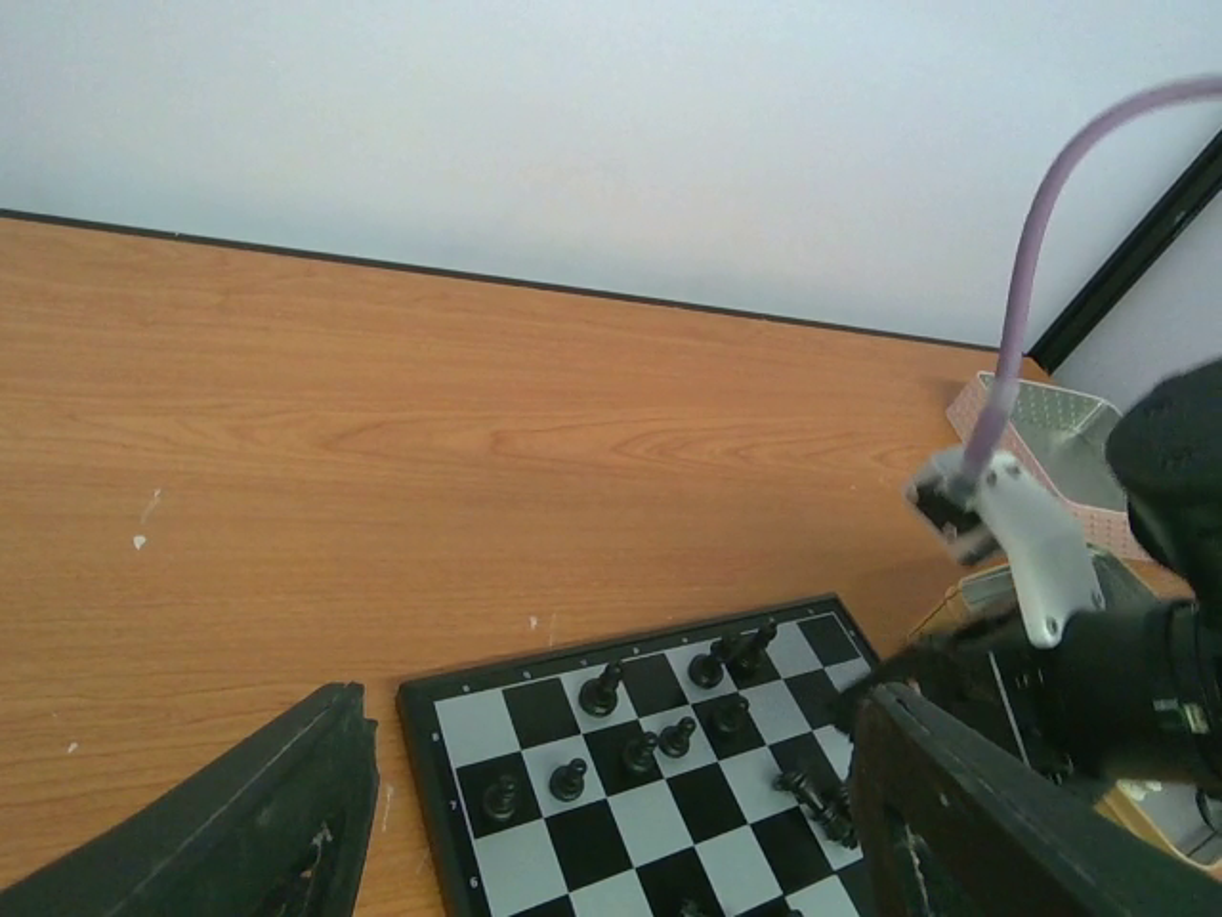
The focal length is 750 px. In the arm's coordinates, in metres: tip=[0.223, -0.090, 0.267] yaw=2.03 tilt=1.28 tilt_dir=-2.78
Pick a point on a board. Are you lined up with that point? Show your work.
Board: pixel (697, 835)
Where the gripper would land if lowered straight down: below the image
Error right in the image ≈ 0.119 m
Error up in the image ≈ 0.090 m
Image right, in the arm's axes = (cos(yaw), sin(yaw)) = (cos(2.03), sin(2.03)) = (-0.443, 0.896)
Image up, in the arm's axes = (-sin(yaw), cos(yaw)) = (-0.896, -0.443)
Move = error right × image right + error up × image up = 0.119 × (-0.443, 0.896) + 0.090 × (-0.896, -0.443) = (-0.133, 0.067) m
Target = tip + move = (0.223, -0.090) + (-0.133, 0.067) = (0.090, -0.023) m
Distance to move = √((-0.133)² + 0.067²) = 0.149 m
Lined up (within 0.02 m)? 0.149 ≥ 0.02, so no
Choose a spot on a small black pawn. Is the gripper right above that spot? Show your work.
Small black pawn: pixel (676, 736)
Where the gripper would land if lowered straight down: below the image
Error right in the image ≈ 0.108 m
Error up in the image ≈ 0.133 m
Image right, in the arm's axes = (cos(yaw), sin(yaw)) = (cos(2.03), sin(2.03)) = (-0.443, 0.896)
Image up, in the arm's axes = (-sin(yaw), cos(yaw)) = (-0.896, -0.443)
Move = error right × image right + error up × image up = 0.108 × (-0.443, 0.896) + 0.133 × (-0.896, -0.443) = (-0.167, 0.038) m
Target = tip + move = (0.223, -0.090) + (-0.167, 0.038) = (0.056, -0.052) m
Distance to move = √((-0.167)² + 0.038²) = 0.171 m
Lined up (within 0.02 m)? 0.171 ≥ 0.02, so no
